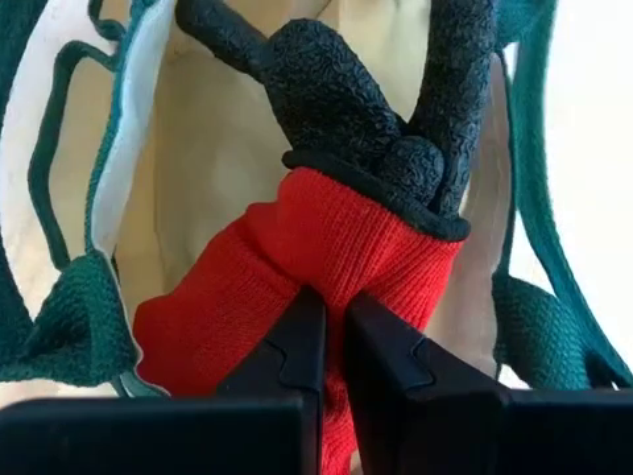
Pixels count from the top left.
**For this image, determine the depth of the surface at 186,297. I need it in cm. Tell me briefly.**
11.2 centimeters.

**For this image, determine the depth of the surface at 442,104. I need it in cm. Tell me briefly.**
10.6 centimeters.

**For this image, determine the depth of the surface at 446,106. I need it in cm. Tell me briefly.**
10.6 centimeters.

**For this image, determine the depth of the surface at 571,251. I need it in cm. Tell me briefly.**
30.5 centimeters.

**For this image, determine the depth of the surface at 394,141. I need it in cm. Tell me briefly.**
10.1 centimeters.

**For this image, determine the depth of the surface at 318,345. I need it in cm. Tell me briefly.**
7.3 centimeters.

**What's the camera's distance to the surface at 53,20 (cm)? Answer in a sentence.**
It's roughly 22.3 centimeters from the lens.

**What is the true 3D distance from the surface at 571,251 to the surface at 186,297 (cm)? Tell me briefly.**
Roughly 28.6 centimeters in a straight line.

